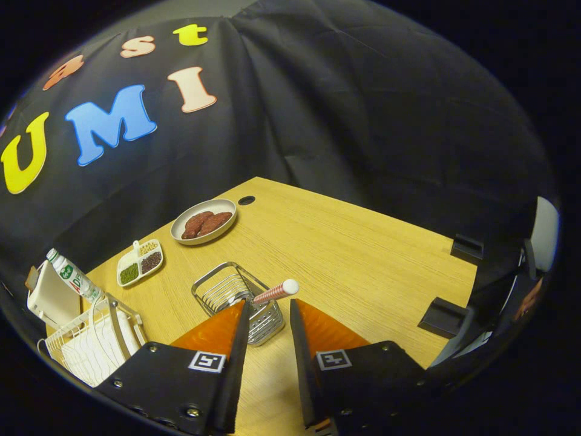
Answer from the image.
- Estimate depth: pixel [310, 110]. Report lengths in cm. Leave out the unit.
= 80.2
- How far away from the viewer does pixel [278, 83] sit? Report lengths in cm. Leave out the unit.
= 76.1
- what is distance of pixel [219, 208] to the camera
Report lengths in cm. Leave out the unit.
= 52.5
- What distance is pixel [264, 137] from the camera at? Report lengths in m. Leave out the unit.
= 0.927
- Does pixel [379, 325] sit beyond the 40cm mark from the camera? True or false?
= False
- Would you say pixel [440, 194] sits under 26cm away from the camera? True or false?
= False
